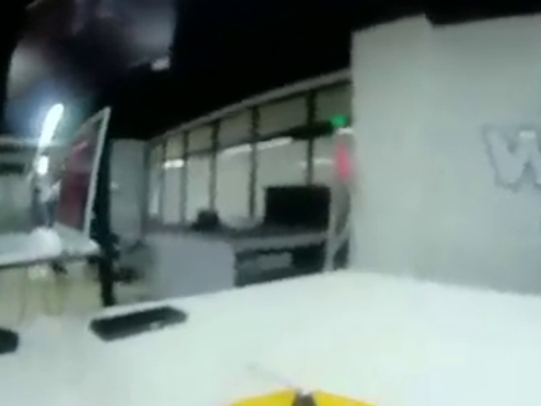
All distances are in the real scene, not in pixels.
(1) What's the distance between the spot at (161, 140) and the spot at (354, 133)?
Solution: 12.9 ft
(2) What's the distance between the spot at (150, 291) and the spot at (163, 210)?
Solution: 11.0 ft
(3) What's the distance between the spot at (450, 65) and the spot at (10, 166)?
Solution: 16.9 ft
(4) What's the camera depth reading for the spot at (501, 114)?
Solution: 8.0 ft
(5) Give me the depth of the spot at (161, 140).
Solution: 19.6 ft
